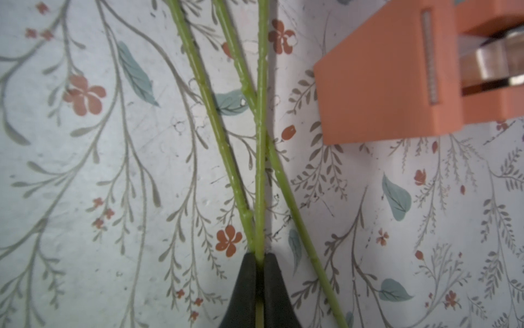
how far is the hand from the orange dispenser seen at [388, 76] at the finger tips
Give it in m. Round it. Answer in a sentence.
Distance from the claw tips to the orange dispenser seen at [388, 76] is estimated at 0.09 m.

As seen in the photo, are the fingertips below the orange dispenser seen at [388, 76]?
Yes.

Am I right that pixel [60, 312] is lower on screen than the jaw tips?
Yes.

